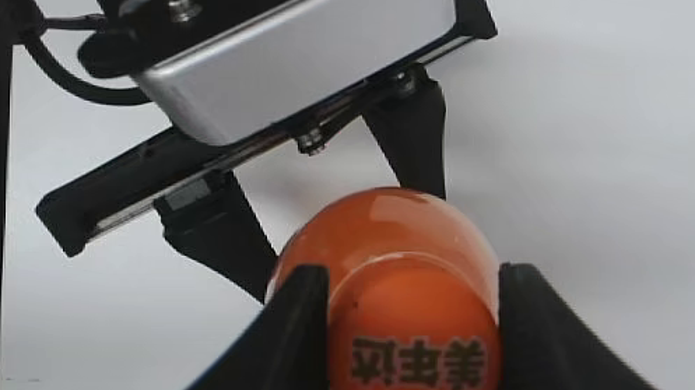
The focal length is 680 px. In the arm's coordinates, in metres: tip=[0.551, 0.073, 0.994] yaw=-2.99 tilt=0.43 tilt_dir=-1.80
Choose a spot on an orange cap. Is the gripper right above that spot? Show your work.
Orange cap: at (416, 358)
Where the gripper would land: (416, 319)
Error right in the picture ≈ -0.002 m
Error up in the picture ≈ -0.004 m
Picture right, in the arm's axes = (cos(yaw), sin(yaw)) = (cos(-2.99), sin(-2.99)) = (-0.989, -0.151)
Picture up, in the arm's axes = (-sin(yaw), cos(yaw)) = (0.151, -0.989)
Move = error right × picture right + error up × picture up = -0.002 × (-0.989, -0.151) + (-0.004) × (0.151, -0.989) = (0.001, 0.004) m
Target = tip + move = (0.551, 0.073) + (0.001, 0.004) = (0.552, 0.077) m
Length of the move = √(0.001² + 0.004²) = 0.004 m
Lined up (within 0.02 m)? 0.004 < 0.02, so yes
